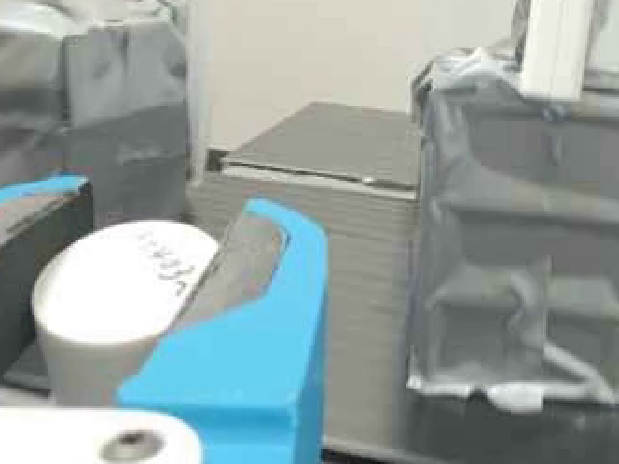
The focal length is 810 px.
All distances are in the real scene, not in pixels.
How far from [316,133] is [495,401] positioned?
41.8cm

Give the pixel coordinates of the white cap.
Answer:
(127, 276)

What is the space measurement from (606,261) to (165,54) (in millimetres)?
228

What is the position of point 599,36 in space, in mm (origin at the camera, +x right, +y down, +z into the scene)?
(132, -89, 353)

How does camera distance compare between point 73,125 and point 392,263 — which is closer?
point 73,125

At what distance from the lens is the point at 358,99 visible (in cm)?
112.1

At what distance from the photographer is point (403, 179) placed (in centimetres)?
56.1

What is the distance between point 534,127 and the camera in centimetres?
26.8

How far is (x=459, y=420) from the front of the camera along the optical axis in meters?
0.286

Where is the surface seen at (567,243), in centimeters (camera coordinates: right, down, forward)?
(9.0, 0.4, 27.9)

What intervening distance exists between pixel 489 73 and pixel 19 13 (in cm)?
19.3

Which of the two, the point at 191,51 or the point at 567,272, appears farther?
the point at 191,51

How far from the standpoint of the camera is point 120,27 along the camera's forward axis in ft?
1.174

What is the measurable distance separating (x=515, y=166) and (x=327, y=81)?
2.882ft

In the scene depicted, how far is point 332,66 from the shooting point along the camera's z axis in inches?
44.12

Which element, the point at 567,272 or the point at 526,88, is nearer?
the point at 526,88

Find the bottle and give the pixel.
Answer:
(92,369)

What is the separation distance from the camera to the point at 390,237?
44.8 cm

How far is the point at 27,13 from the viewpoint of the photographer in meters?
0.335
